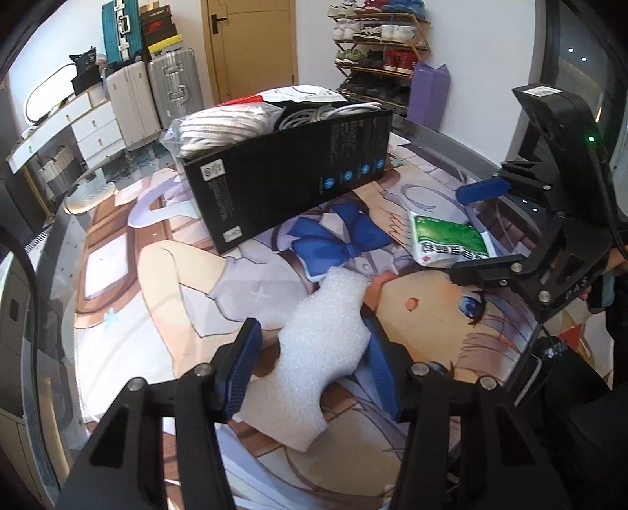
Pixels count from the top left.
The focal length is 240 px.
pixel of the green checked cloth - Not in this picture
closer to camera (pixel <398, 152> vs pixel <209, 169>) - Pixel <209, 169>
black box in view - Y
